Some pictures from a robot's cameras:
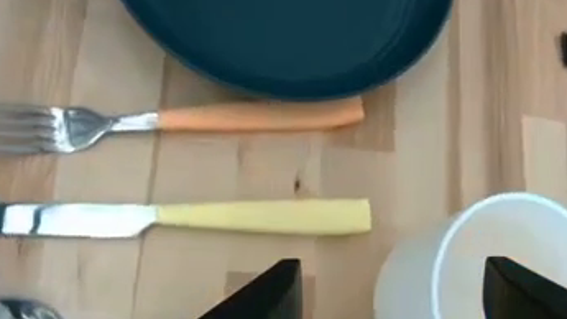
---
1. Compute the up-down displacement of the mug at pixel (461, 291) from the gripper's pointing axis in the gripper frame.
down: 10.1 cm
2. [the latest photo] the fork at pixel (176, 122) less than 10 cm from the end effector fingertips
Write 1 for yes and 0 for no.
0
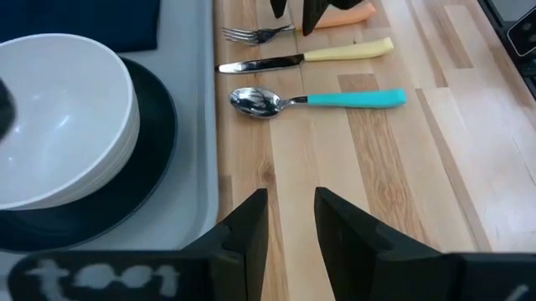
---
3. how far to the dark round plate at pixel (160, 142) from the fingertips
18.3 cm
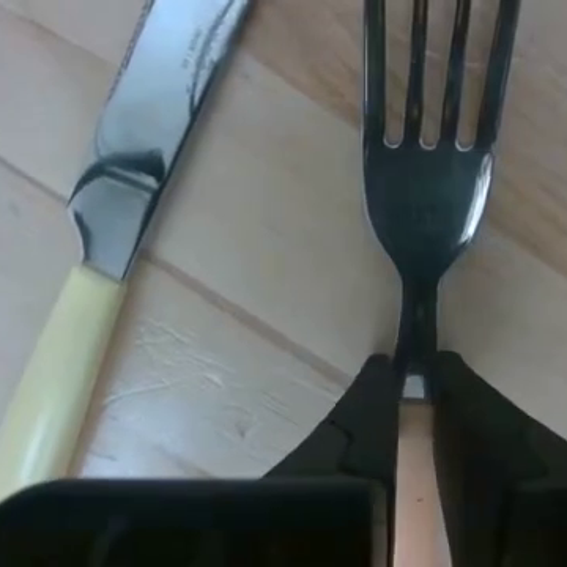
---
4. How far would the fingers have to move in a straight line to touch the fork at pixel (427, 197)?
4.4 cm
